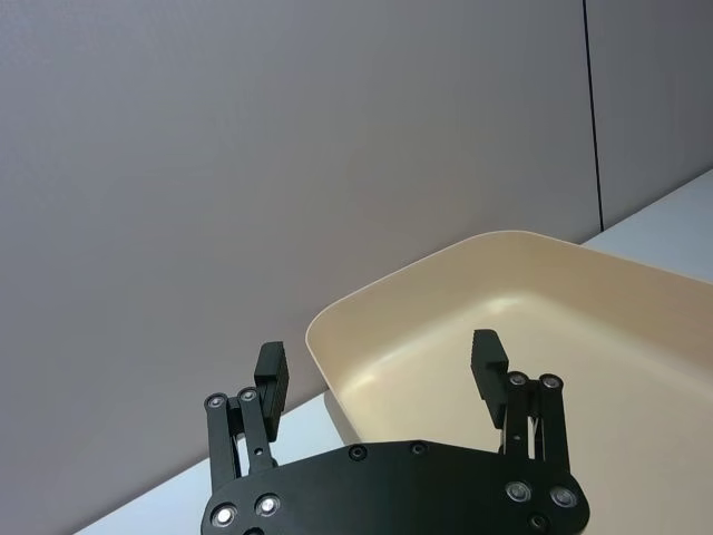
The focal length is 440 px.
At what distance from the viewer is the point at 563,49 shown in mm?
447

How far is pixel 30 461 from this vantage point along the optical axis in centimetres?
31.7

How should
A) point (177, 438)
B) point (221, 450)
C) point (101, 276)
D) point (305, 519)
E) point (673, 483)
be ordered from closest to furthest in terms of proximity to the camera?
1. point (305, 519)
2. point (221, 450)
3. point (673, 483)
4. point (101, 276)
5. point (177, 438)

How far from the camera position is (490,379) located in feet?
0.536

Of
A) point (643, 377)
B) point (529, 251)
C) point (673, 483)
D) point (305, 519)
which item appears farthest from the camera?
point (529, 251)

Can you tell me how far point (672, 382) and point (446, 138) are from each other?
26.9cm

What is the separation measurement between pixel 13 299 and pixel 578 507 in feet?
1.110

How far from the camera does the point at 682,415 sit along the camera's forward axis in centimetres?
29.7

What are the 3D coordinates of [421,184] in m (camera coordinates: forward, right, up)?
(0.412, 0.059, 0.072)

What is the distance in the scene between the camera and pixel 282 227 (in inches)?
14.26

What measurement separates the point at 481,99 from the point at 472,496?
0.385 metres

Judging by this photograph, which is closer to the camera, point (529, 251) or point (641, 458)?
point (641, 458)

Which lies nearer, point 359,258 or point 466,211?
point 359,258

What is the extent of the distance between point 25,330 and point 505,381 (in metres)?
0.312

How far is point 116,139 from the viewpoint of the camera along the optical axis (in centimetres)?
29.3

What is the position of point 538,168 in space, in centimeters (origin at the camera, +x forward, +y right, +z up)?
(47.4, 19.5, 10.0)

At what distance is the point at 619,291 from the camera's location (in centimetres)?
35.0

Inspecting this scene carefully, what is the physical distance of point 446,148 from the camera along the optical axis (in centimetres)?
41.4

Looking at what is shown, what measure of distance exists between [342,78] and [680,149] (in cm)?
49.1

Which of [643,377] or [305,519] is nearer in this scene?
[305,519]

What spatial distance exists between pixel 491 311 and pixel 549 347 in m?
0.078

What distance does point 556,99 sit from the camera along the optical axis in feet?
1.509

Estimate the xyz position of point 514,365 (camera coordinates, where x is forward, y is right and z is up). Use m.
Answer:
(0.377, 0.134, -0.090)
